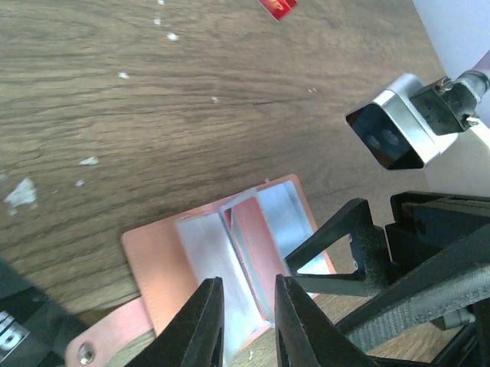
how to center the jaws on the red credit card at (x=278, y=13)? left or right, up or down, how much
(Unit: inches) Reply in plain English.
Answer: About 1.3 in right and 4.2 in up.
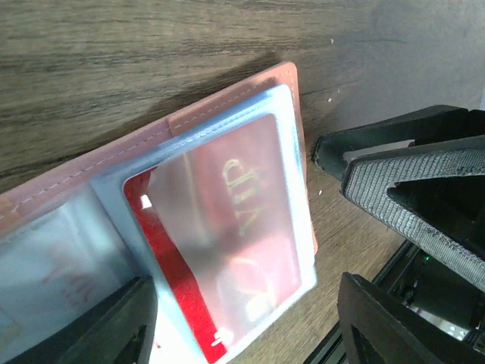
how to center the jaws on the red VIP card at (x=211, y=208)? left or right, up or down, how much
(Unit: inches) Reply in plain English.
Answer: About 0.4 in left and 1.0 in up.
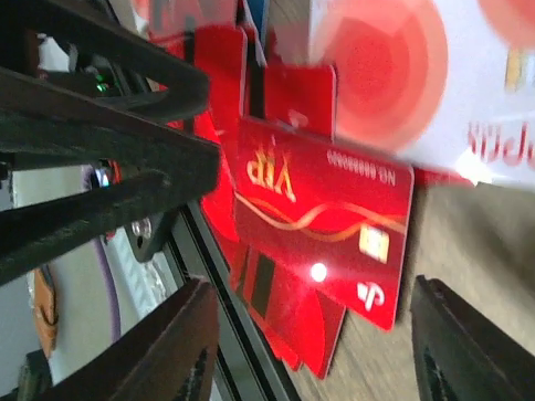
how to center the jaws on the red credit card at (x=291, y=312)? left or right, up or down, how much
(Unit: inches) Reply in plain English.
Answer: About 0.3 in left and 2.3 in down.
